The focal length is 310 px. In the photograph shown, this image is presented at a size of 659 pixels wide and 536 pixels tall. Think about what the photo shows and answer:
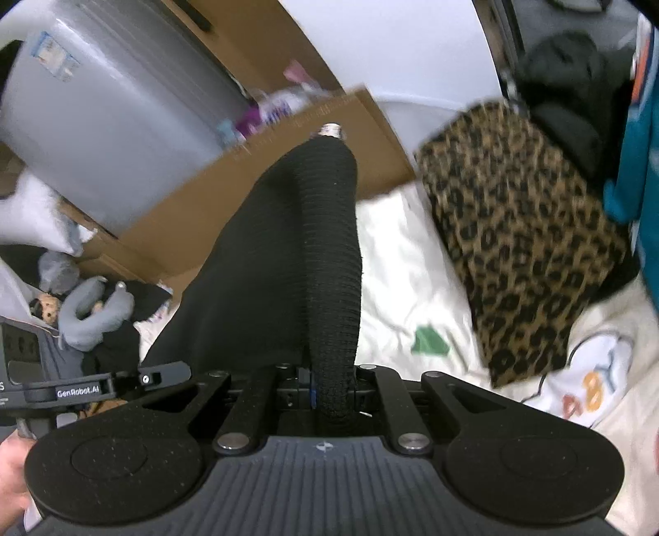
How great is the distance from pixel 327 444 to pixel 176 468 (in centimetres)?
3.1

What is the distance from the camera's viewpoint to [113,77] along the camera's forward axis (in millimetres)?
373

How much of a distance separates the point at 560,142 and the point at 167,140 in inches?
27.56

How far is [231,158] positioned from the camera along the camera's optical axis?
1.585ft

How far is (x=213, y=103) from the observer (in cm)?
57.1

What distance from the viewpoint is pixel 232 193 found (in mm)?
559

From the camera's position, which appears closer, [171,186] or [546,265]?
[546,265]

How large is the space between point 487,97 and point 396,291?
1.122ft

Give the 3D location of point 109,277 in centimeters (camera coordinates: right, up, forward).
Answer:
(-71.4, 0.8, 82.0)

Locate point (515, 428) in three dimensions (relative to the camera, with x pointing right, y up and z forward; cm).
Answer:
(4.4, -3.4, 5.5)

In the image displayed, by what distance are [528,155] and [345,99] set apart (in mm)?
263

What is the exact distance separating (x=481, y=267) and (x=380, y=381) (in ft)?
0.886

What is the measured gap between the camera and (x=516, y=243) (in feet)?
0.943

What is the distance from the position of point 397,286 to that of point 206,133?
48.8 centimetres

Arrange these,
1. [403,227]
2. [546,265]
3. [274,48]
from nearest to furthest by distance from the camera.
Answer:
[546,265] < [403,227] < [274,48]

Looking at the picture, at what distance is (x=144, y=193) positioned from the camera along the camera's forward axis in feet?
2.080

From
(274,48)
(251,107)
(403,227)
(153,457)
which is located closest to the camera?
(153,457)

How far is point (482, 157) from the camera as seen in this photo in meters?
0.348

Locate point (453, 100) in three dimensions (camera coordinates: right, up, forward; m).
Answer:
(0.195, 0.275, 0.382)

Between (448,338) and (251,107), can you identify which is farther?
(251,107)

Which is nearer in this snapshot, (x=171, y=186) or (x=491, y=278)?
(x=491, y=278)

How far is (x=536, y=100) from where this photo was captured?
1.070 ft

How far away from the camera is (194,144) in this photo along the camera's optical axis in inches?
21.47
